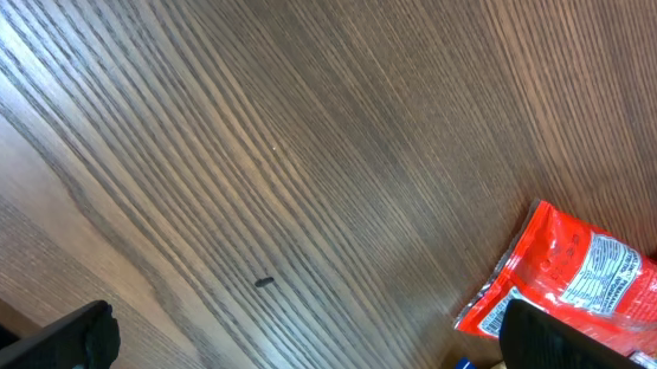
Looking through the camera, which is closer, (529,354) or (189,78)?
(529,354)

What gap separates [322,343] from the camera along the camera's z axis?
27.9 cm

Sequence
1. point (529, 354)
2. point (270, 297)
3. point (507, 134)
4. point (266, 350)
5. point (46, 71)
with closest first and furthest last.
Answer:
point (529, 354) < point (46, 71) < point (507, 134) < point (270, 297) < point (266, 350)

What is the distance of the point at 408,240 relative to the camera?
0.246 m

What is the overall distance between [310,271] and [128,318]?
0.426 feet

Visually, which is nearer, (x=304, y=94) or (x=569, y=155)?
(x=304, y=94)

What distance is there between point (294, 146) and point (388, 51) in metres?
0.069

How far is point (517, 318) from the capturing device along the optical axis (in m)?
0.090

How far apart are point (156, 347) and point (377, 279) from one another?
16.4 cm

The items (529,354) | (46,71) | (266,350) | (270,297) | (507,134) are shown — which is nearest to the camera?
(529,354)

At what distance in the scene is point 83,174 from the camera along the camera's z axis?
8.16 inches

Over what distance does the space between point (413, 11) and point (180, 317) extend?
0.236 meters

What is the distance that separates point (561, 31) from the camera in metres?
0.199

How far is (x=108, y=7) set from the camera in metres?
0.174

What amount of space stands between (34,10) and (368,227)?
206 millimetres

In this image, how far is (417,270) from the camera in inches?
10.11

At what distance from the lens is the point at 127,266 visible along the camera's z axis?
236mm

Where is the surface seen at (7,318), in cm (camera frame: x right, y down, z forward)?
(-21.7, 9.1, 24.7)

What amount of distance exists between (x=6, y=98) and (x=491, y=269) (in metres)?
0.301

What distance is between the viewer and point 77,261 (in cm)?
23.2

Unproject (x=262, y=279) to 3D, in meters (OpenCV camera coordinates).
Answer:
(-0.043, 0.062, 0.249)

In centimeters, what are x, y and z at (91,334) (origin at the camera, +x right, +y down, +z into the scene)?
(-5.3, 3.4, 8.3)

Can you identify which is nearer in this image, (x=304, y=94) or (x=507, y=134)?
(x=304, y=94)
